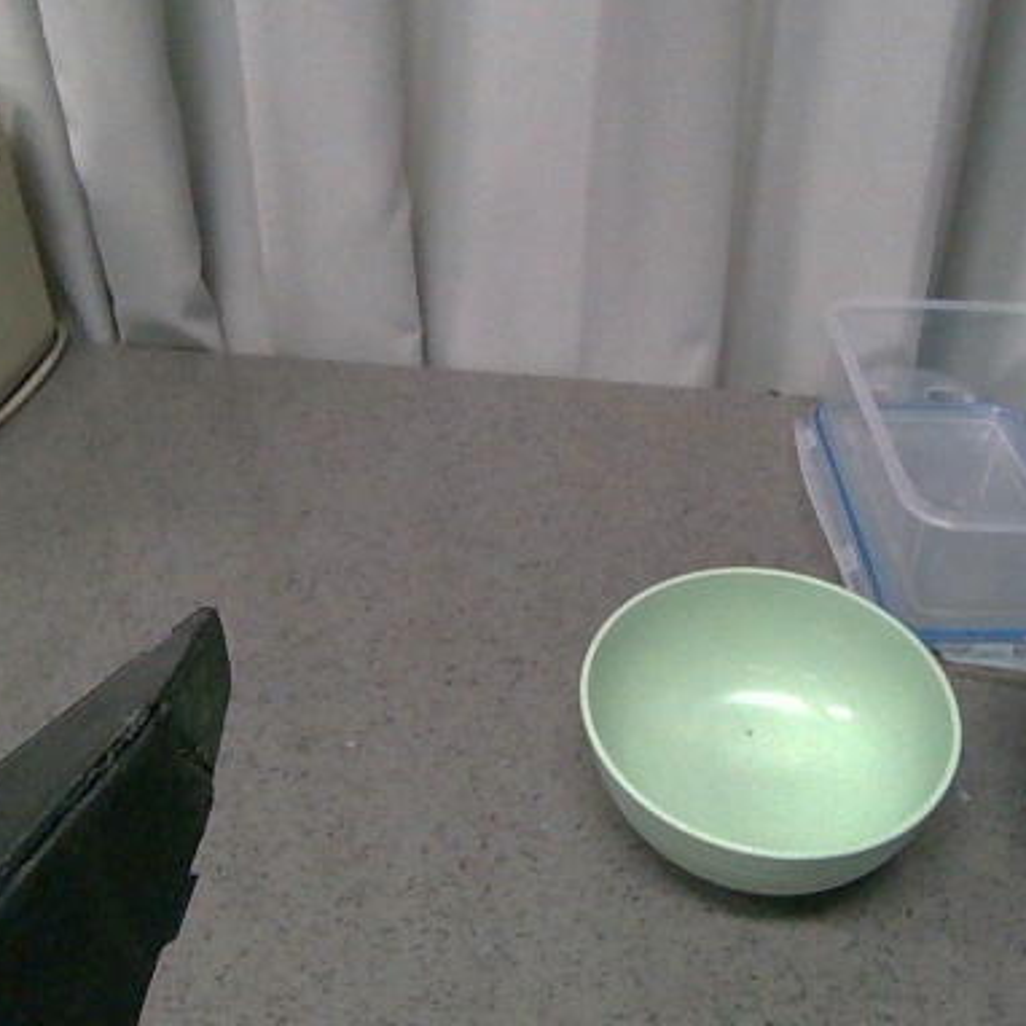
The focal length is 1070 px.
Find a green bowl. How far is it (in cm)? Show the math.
Location: (772, 723)
Opposite edges: (638, 596), (894, 853)
Apparent size = √((894 − 638)² + (853 − 596)²) = 363 px
Actual size ≈ 13.3 cm
Distance from the camera = focal length × actual size / apparent size = 1070 × 13.3 / 363 = 39.2 cm
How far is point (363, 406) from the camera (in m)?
0.67
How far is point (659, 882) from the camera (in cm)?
38.3
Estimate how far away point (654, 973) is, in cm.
35.4
